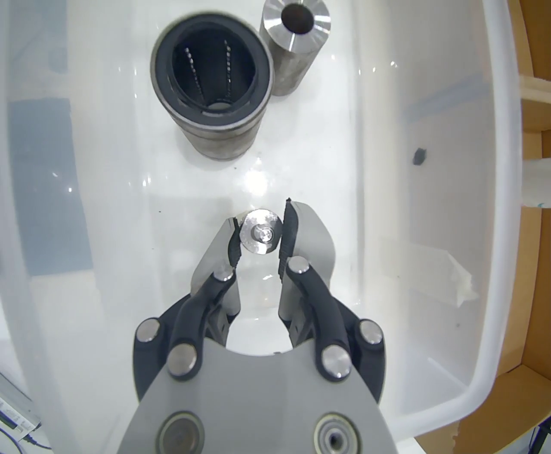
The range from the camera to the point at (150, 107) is 14.4 centimetres.
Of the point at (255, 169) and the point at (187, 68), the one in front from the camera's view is the point at (187, 68).
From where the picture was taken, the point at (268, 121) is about 15.8 centimetres away.
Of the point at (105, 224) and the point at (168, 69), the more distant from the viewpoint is the point at (105, 224).
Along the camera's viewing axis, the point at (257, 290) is 17.1 centimetres out.
